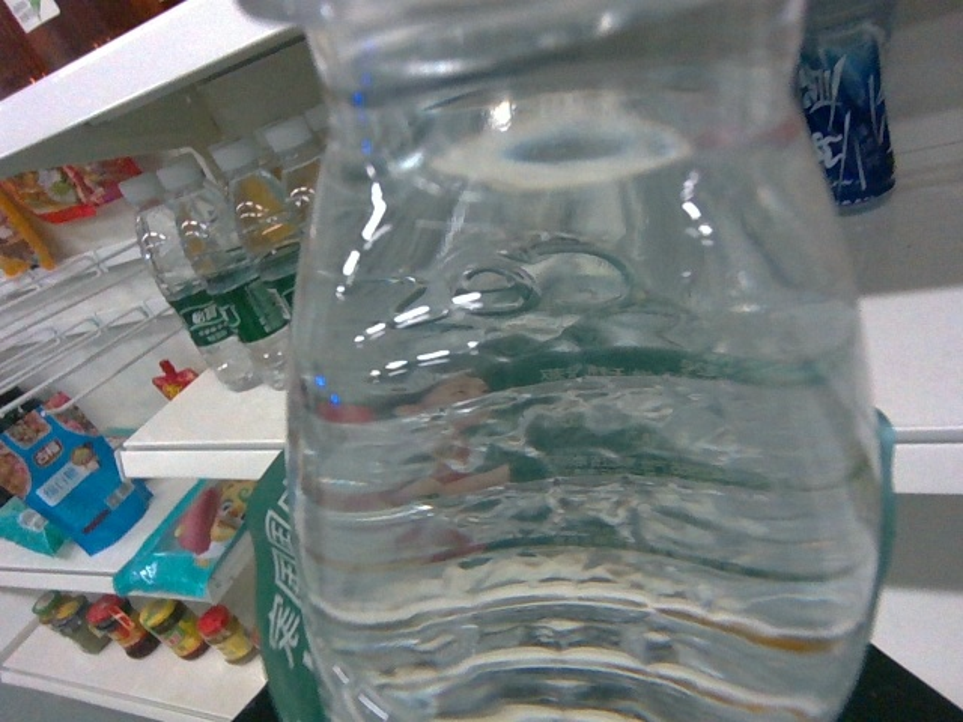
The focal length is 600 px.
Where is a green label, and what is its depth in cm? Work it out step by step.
Pixel: (205, 322)
Edge pixels: (188, 295), (217, 342)
Size in pixels = √((217 - 188)² + (342 - 295)²) = 55 px
True size ≈ 5.2 cm
Distance = focal length · true size / size in pixels = 600 · 5.2 / 55 = 56.7 cm
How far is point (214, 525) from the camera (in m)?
0.805
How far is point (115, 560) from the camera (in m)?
0.882
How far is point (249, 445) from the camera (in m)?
0.531
